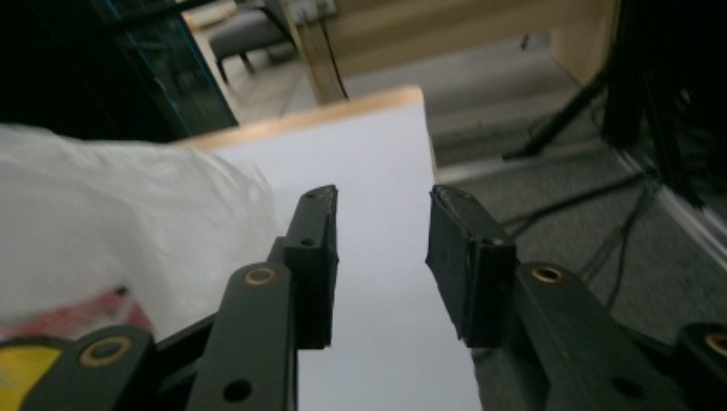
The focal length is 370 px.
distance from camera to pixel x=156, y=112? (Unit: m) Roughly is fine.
Roughly 1.47 m.
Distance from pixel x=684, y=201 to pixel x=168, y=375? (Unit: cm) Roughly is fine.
approx 132 cm
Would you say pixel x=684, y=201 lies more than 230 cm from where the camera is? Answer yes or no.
no
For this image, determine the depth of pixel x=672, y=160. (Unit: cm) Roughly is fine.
Somewhere near 102 cm.
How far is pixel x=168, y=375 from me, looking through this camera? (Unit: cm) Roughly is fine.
6 cm, roughly.
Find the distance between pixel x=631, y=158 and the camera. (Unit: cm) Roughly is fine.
The depth is 117 cm.
